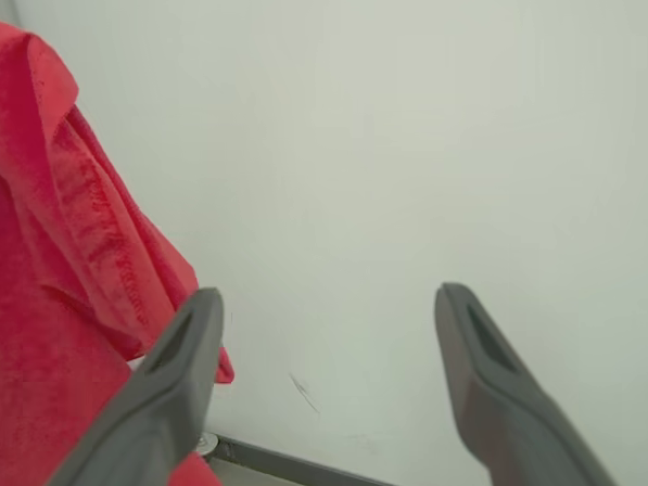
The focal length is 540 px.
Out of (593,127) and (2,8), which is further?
(2,8)

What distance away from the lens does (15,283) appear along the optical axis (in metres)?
0.199

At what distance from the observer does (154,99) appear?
624 mm

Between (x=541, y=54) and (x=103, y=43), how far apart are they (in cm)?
47.4

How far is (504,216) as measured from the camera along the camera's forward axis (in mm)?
499

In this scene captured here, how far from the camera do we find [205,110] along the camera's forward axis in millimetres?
601

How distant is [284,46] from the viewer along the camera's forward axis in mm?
537

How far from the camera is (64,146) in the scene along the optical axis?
0.183 m

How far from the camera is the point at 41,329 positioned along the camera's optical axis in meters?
0.200

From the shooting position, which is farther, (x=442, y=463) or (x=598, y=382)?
(x=442, y=463)

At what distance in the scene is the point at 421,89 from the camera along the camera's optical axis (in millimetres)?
494

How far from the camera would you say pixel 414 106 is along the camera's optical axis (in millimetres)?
502

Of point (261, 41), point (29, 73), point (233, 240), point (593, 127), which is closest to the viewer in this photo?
point (29, 73)

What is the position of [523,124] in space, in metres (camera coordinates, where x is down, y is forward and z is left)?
(-0.100, 0.467, -0.168)

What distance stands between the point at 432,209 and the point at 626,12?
0.215m

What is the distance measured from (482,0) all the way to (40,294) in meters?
0.406

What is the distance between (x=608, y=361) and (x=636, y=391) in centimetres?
3.7

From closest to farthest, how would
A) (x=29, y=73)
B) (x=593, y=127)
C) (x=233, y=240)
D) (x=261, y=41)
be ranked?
(x=29, y=73)
(x=593, y=127)
(x=261, y=41)
(x=233, y=240)

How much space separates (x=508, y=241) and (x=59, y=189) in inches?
16.37

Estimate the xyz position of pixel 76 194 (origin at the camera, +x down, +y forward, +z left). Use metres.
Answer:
(-0.017, 0.184, 0.086)

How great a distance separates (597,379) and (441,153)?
0.260 meters

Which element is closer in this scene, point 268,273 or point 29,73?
point 29,73

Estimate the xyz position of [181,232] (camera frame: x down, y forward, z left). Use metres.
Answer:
(-0.013, 0.677, 0.180)
